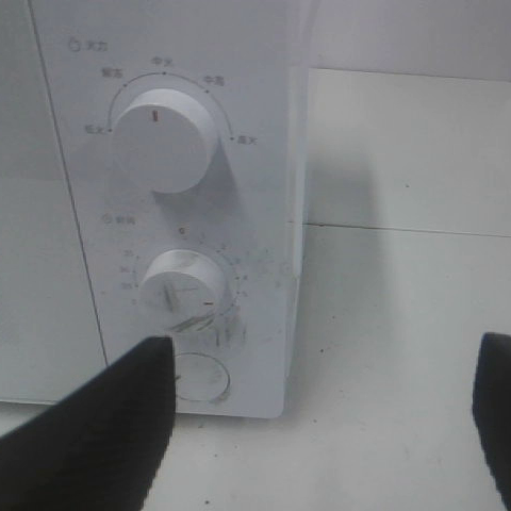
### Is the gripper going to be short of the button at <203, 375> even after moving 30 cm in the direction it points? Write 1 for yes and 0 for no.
0

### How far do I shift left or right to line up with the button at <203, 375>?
6.2 cm left.

